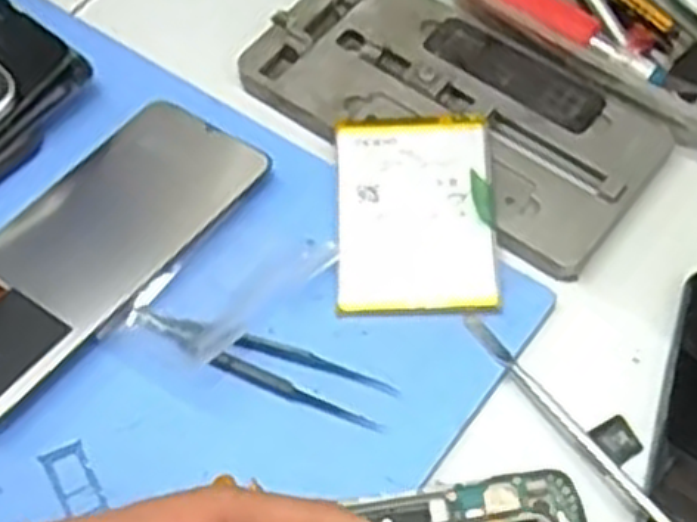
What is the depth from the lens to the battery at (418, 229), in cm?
43.4
